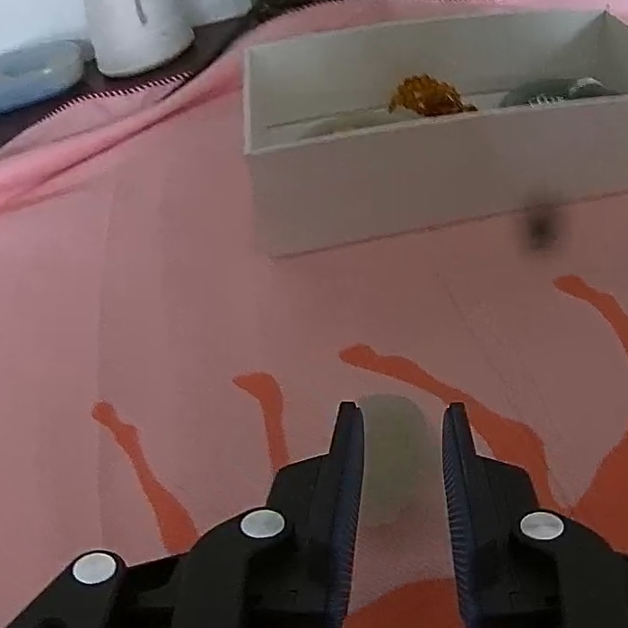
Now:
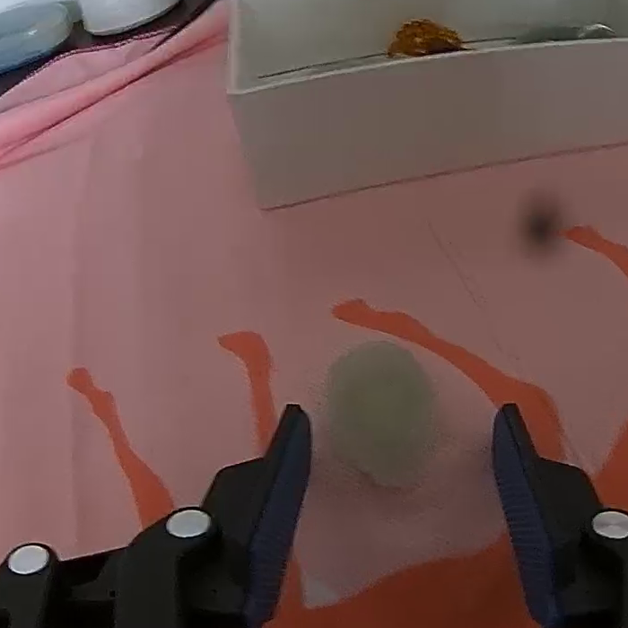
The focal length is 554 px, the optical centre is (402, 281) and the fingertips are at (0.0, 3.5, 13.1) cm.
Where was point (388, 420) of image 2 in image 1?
[388, 459]
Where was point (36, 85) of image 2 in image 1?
[55, 126]
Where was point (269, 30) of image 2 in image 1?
[278, 85]
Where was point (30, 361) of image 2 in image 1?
[56, 393]
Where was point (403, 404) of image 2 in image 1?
[402, 444]
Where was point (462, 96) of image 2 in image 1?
[460, 156]
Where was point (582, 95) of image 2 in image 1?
[572, 152]
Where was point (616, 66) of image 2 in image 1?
[604, 123]
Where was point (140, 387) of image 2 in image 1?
[162, 421]
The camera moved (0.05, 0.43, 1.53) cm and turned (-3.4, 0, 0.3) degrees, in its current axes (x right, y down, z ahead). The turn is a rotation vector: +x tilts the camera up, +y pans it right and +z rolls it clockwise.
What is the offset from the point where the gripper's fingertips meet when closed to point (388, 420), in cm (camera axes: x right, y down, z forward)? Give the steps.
Same point in image 1: (388, 459)
Lens distortion: small
Corrected for the turn = (388, 459) rotated by (3.4, 0, -0.3) degrees = (389, 423)
Disparity in y = 423 − 420 = 3 px, too small to triangulate
Estimated depth ≈ 13.3 cm
Right of the camera = (x − centre x) × depth / focal length = (388 − 402) × 13.3 / 554 = -0.3 cm
Down from the camera = (y − centre y) × depth / focal length = (420 − 281) × 13.3 / 554 = 3.3 cm
Offset = (right, down, depth) − fingertips = (-0.3, 3.3, 13.3) − (0.0, 3.5, 13.1) = (-0.3, -0.2, 0.2) cm
If I closed now, would that point be between the fingertips? yes
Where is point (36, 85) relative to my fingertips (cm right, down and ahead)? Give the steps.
Same point in image 1: (55, 126)
Lens distortion: too large to triangulate
Estimated depth ≈ 23.2 cm
Right of the camera ≈ -19.4 cm
Down from the camera ≈ -10.4 cm
Offset = (right, down, depth) − fingertips = (-19.4, -10.4, 23.2) − (0.0, 3.5, 13.1) = (-19.4, -13.9, 10.1) cm
If I closed now, would that point be between the fingertips? no
